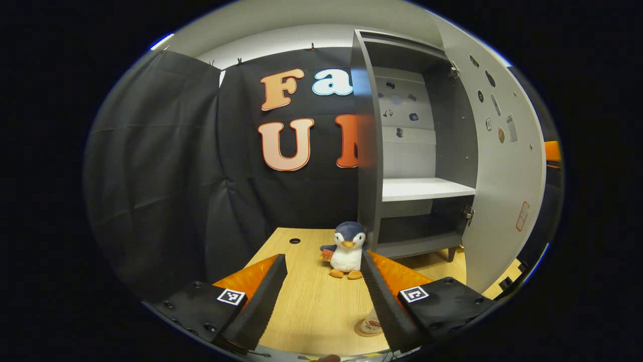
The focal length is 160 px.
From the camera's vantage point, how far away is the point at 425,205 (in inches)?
24.59

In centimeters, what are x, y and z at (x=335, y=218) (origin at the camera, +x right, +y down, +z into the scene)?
(8.4, 23.3, 89.4)

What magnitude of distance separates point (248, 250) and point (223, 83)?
137.8 cm

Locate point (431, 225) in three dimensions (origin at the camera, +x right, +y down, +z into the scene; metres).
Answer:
(0.453, 0.198, 0.519)

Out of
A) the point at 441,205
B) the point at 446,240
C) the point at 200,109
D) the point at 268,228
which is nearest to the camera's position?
the point at 446,240

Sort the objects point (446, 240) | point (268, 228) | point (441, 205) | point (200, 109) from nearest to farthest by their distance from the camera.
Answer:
point (446, 240), point (441, 205), point (200, 109), point (268, 228)

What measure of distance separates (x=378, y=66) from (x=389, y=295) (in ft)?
2.912

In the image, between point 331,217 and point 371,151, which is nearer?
point 371,151

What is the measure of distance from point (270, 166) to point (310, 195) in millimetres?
297

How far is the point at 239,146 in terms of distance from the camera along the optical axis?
0.886m

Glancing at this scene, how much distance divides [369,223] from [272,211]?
67.8cm

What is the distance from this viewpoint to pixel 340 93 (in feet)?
2.532

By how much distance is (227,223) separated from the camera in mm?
836

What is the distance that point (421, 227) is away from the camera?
528 millimetres

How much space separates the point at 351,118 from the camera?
0.757 m

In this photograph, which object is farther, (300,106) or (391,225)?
(300,106)

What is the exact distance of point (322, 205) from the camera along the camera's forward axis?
0.885m

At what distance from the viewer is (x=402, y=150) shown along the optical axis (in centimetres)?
60.8

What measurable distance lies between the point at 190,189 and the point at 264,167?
18.19 inches

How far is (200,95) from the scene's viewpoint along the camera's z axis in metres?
0.646

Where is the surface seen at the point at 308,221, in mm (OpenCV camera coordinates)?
(-70, 256, 918)

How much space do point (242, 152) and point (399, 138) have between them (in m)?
0.871

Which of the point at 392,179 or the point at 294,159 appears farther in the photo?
the point at 294,159
